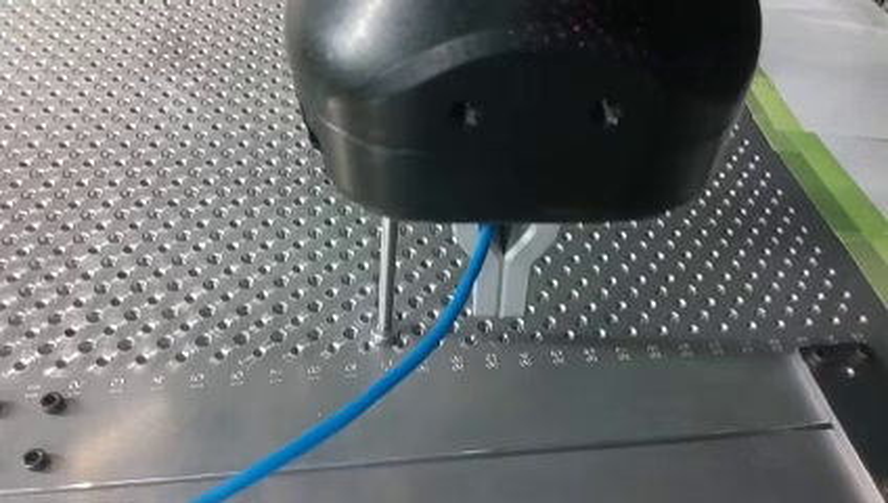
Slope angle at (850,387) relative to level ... 1°
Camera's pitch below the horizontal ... 47°
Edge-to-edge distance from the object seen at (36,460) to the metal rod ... 0.169 metres
